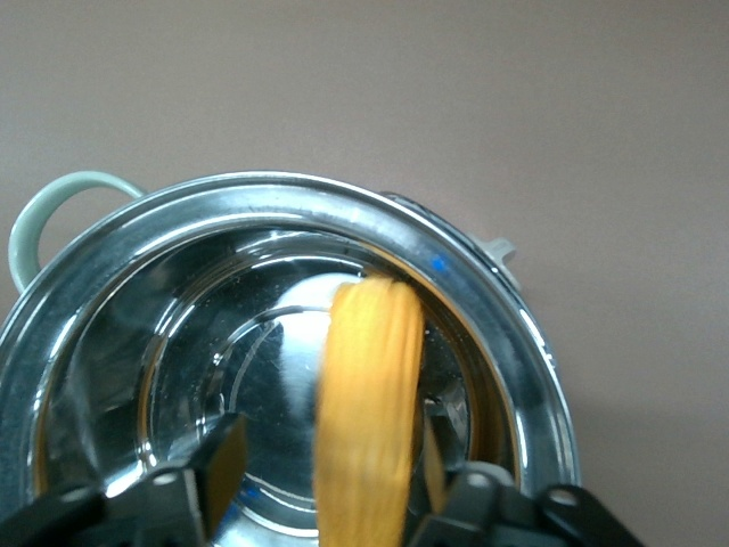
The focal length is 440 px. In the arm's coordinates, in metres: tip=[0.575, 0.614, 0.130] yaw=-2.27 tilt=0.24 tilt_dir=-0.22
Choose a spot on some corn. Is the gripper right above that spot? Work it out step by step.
Corn: at (367, 399)
Where the gripper would land: (339, 433)
Error right in the image ≈ 0.011 m
Error up in the image ≈ 0.013 m
Image right, in the arm's axes = (cos(yaw), sin(yaw)) = (cos(-2.27), sin(-2.27)) = (-0.644, -0.765)
Image up, in the arm's axes = (-sin(yaw), cos(yaw)) = (0.765, -0.644)
Move = error right × image right + error up × image up = 0.011 × (-0.644, -0.765) + 0.013 × (0.765, -0.644) = (0.003, -0.017) m
Target = tip + move = (0.575, 0.614) + (0.003, -0.017) = (0.578, 0.597) m
Length of the move = √(0.003² + (-0.017)²) = 0.017 m
Lined up (within 0.02 m)? 0.017 < 0.02, so yes
